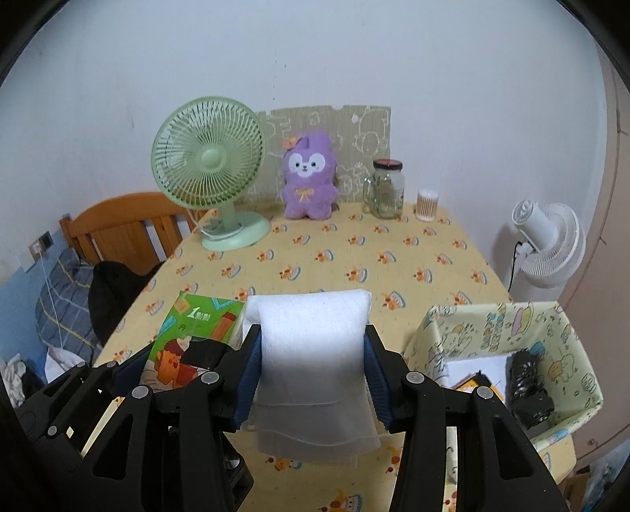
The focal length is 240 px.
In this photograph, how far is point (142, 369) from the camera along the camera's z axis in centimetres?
10.9

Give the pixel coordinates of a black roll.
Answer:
(528, 390)

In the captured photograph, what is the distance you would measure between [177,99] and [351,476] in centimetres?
87.5

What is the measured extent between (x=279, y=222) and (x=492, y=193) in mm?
669

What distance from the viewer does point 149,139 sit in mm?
559

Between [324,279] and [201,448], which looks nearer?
[201,448]

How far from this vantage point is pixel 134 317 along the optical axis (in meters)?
0.348

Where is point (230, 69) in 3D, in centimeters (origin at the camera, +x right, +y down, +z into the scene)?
(-21.8, -53.1, 45.1)

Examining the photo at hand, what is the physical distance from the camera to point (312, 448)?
99mm

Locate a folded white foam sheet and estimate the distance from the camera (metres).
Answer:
[311, 343], 0.104 metres

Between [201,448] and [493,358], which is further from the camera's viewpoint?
[493,358]

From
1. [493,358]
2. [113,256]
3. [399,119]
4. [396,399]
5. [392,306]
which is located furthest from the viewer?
[113,256]

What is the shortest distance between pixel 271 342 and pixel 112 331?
824mm

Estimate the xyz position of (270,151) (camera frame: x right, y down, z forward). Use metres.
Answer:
(-0.116, -0.321, 0.600)

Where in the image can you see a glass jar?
(388, 189)

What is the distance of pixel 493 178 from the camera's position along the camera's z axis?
56.3 centimetres

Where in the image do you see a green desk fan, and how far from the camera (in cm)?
[213,173], 37.0 cm

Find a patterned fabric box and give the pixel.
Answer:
(551, 327)

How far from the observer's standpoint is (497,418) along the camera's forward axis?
48mm

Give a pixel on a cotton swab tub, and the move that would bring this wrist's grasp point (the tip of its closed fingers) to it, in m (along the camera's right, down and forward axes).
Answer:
[427,205], offset (0.280, -0.194, 0.404)

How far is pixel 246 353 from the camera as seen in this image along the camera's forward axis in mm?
90

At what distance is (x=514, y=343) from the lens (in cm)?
20.8

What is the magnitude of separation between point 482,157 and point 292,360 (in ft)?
2.512
